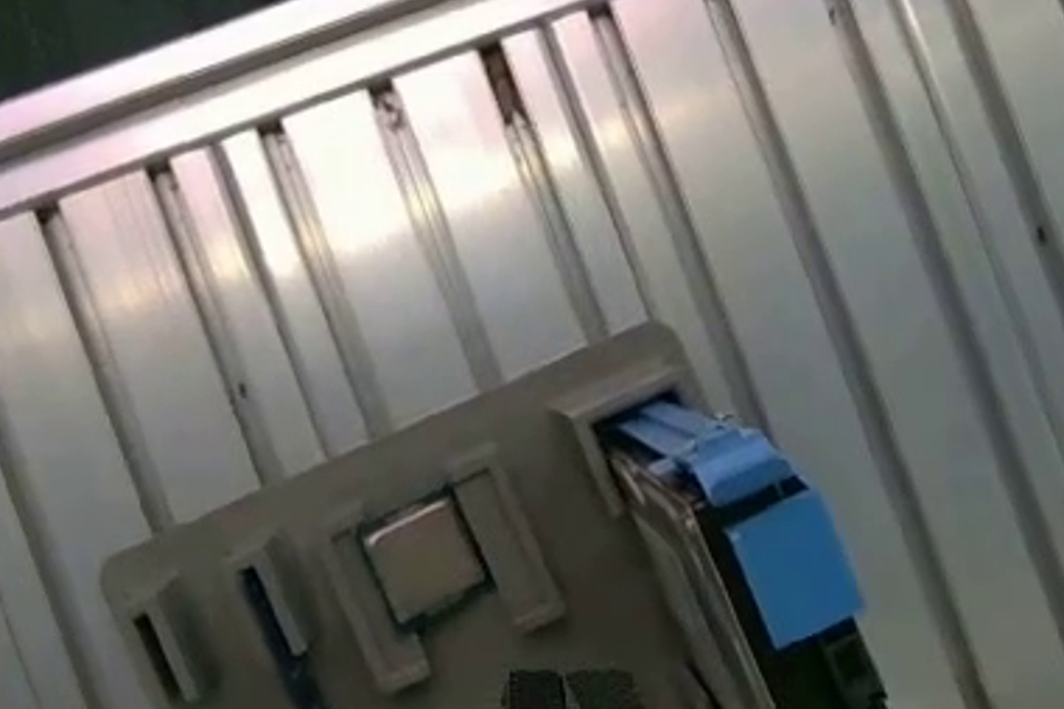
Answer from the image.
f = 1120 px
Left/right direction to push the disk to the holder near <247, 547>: left.
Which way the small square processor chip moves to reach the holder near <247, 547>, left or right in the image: left.
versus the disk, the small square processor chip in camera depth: farther
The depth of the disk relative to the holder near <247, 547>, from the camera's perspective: closer.
